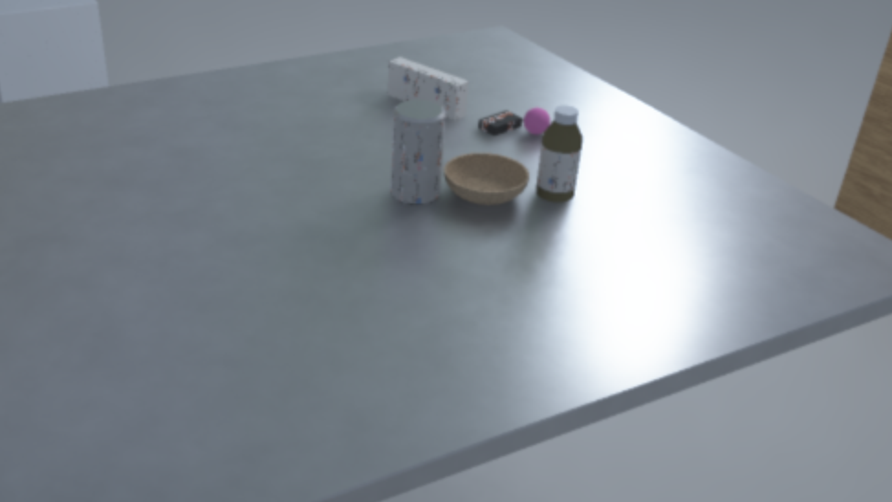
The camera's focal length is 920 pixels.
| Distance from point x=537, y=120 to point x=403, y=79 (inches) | 9.1 |
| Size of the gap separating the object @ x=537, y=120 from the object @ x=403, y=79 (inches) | 3.7 |
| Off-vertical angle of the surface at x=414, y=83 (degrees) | 1 |
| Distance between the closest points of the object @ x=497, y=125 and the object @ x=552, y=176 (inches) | 6.1 |
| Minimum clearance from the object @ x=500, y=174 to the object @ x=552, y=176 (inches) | 0.5 |
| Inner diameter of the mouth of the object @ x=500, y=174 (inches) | 4.1 |
